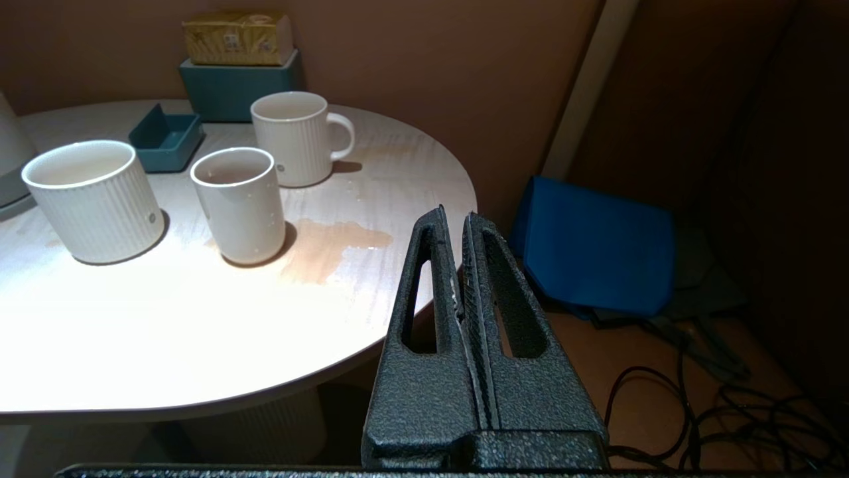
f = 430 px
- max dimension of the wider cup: 5 inches
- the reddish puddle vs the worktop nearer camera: the worktop
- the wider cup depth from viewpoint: 15 inches
